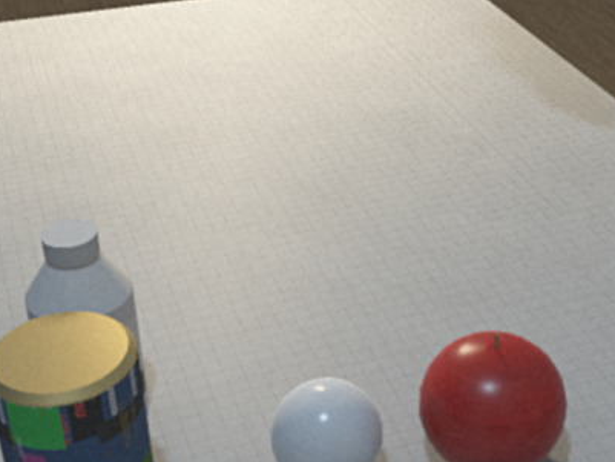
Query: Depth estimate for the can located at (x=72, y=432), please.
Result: 55.2 centimetres
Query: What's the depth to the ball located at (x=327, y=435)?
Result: 59.5 centimetres
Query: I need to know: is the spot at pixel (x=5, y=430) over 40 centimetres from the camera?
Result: yes
